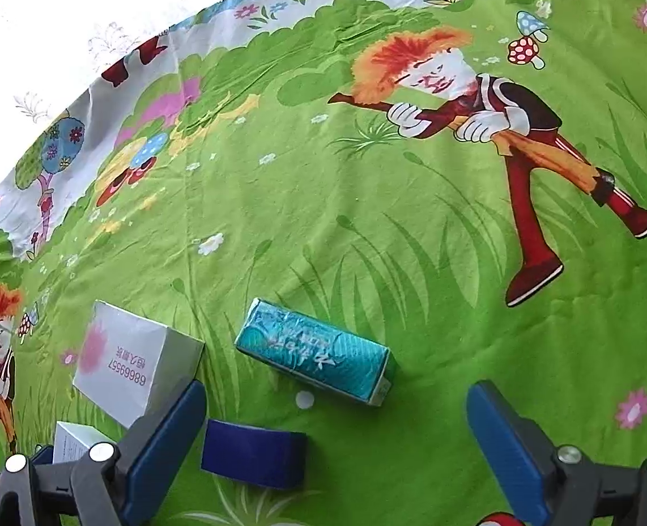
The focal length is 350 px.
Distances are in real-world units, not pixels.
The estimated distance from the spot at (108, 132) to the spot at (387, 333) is 0.455 m.
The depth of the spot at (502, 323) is 0.149 m.
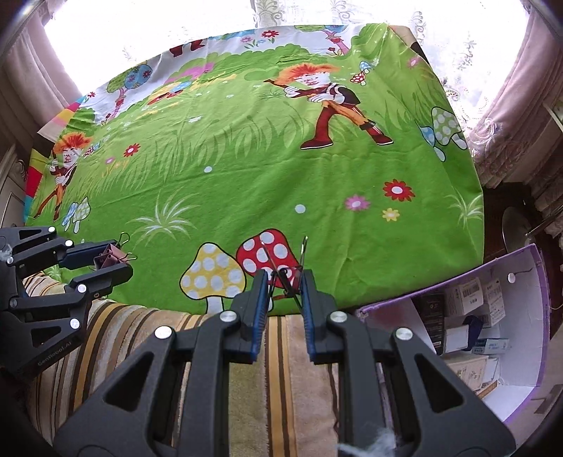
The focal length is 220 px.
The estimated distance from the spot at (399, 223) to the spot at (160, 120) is 0.406 m.
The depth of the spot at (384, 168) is 0.221 m.
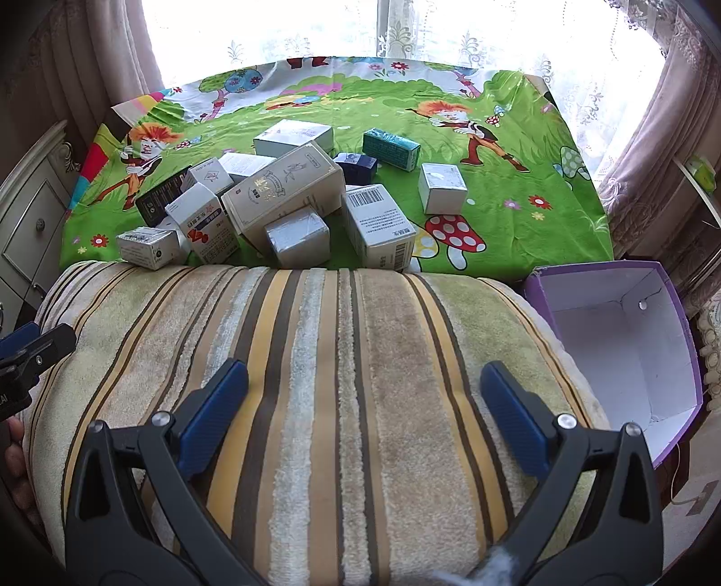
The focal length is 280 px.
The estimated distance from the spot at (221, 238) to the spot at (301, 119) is 0.310 m.
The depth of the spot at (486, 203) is 0.288 m.
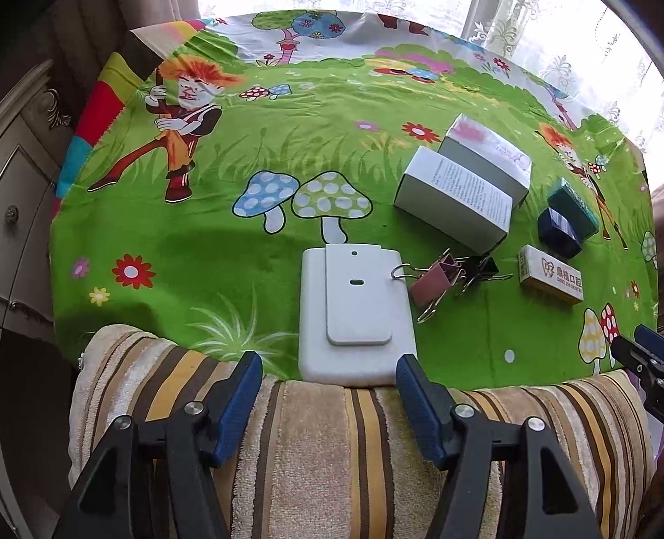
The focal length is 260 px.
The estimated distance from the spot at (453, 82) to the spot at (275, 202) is 0.385 m.
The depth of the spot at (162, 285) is 0.156 m.
